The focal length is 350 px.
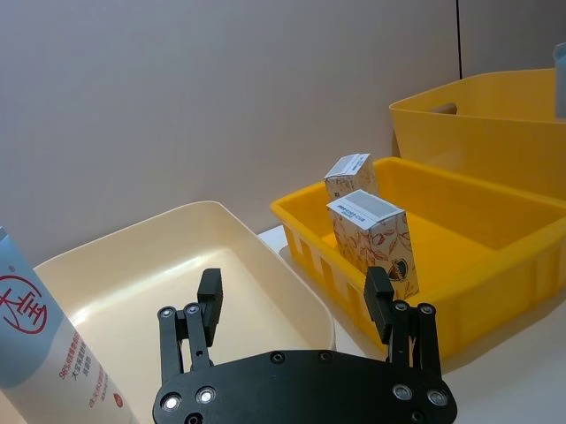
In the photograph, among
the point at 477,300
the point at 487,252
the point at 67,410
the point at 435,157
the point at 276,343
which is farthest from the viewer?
the point at 435,157

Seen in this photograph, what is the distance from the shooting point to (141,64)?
1.302 feet

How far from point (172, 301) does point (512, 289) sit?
1.115 ft

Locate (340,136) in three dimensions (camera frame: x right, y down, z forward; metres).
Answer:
(0.087, -0.115, 0.519)

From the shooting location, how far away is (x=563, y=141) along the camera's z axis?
0.970 feet

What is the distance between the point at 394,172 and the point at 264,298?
229mm

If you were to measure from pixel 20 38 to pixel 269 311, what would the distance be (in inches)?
14.76

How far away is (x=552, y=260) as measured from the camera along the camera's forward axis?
0.250m

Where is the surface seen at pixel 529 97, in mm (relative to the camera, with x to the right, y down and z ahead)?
(361, -169, 503)

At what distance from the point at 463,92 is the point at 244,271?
45.5 centimetres

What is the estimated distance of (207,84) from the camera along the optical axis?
1.408 feet

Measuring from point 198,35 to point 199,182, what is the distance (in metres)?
0.178

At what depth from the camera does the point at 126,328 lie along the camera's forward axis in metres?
0.387

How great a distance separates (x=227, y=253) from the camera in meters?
0.464

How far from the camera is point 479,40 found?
554 millimetres

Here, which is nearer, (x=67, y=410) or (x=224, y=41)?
(x=67, y=410)

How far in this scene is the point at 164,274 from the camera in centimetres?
46.0

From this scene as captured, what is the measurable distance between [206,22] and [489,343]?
43.0 centimetres

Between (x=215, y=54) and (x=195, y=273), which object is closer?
(x=215, y=54)

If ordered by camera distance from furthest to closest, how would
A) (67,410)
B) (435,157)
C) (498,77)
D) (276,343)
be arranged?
(498,77) > (435,157) > (276,343) > (67,410)

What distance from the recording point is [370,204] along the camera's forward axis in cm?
27.5

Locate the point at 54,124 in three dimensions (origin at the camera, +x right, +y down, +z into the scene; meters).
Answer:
(-0.255, -0.099, 0.386)

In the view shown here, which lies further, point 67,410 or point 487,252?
point 487,252
